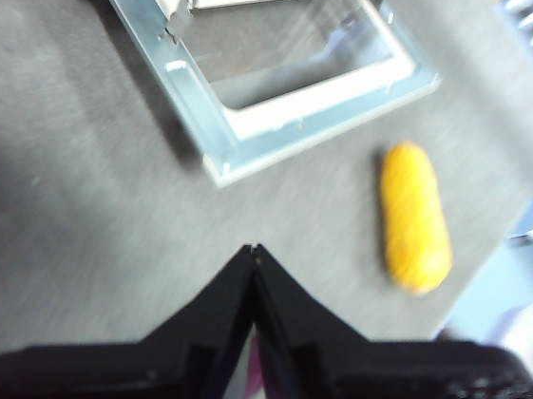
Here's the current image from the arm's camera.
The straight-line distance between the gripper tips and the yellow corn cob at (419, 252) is 25.6 cm.
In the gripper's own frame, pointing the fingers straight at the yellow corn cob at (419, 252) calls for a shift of 13.0 cm to the right and 10.8 cm down.
